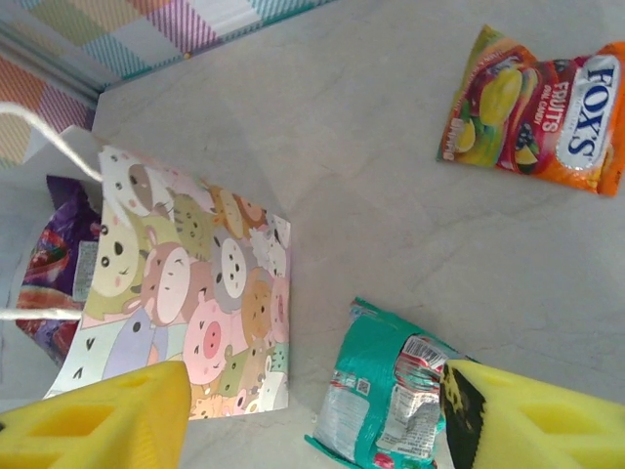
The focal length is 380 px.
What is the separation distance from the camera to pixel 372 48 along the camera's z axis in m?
0.484

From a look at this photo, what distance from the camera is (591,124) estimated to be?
31.7cm

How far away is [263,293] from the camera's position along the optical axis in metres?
0.363

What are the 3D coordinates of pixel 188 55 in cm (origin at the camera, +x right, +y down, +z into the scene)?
(-21.3, -32.4, 68.4)

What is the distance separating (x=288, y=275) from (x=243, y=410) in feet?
0.506

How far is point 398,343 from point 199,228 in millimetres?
193

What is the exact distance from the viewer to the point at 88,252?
0.962ft

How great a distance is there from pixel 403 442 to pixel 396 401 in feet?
0.100

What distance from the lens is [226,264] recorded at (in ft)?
1.013

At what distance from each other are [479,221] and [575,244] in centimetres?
8.0

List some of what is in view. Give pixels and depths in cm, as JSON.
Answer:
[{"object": "orange packet", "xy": [537, 107], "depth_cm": 32.8}, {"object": "teal packet", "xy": [391, 401], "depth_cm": 32.2}]

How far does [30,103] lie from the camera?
2.333 ft

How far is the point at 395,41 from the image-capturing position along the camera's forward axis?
1.542ft

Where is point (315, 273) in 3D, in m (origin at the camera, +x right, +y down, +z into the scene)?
(0.009, 0.042, 0.437)

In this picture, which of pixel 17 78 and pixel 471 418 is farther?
pixel 17 78

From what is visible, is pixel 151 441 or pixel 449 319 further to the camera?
pixel 449 319

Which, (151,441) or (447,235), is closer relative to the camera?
(151,441)

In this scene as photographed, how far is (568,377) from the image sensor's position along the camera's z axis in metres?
0.305
